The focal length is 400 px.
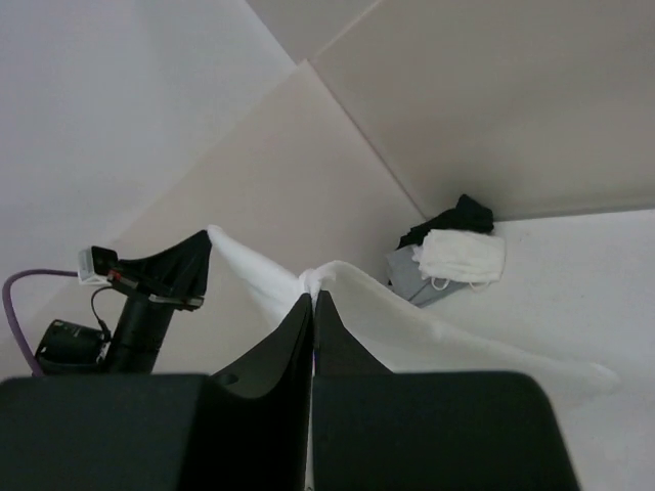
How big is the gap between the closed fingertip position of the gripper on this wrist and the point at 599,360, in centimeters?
58.4

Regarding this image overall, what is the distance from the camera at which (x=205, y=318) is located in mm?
849

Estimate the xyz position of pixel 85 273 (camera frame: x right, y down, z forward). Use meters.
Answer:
(-0.296, 0.030, 0.484)

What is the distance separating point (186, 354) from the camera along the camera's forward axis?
827 millimetres

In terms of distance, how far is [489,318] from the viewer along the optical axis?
75.2 cm

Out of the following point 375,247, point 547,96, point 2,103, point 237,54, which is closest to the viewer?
point 547,96

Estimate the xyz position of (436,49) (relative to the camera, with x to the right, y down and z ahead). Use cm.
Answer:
(19.7, -36.8, 73.5)

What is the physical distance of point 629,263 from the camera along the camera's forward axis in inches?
25.08

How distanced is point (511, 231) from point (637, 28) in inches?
17.21

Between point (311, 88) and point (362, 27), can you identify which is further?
point (311, 88)

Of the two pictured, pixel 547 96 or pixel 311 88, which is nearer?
pixel 547 96

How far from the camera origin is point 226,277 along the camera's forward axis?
2.862ft

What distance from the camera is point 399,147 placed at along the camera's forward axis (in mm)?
1012

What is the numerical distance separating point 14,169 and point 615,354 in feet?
3.435

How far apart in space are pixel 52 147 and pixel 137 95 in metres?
0.196

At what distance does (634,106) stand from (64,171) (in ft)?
3.285

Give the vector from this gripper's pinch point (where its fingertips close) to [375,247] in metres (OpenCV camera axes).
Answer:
(0.128, -0.025, 0.940)

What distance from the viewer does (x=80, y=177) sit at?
794mm

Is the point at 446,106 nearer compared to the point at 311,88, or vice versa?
the point at 446,106

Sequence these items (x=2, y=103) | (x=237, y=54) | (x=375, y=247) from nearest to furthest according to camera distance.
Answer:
(x=2, y=103) < (x=237, y=54) < (x=375, y=247)

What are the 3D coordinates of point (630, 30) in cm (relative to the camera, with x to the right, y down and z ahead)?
(40.7, -29.5, 53.7)

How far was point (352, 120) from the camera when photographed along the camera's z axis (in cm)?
104.2

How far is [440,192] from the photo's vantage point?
105.2cm

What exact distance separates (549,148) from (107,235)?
34.87 inches

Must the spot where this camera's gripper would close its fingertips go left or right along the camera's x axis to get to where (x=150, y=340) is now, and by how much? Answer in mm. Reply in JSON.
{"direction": "left", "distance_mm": 202}

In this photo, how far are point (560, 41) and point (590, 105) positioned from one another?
4.70 inches

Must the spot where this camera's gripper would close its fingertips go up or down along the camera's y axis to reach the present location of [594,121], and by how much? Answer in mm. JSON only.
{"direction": "up", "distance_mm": 231}
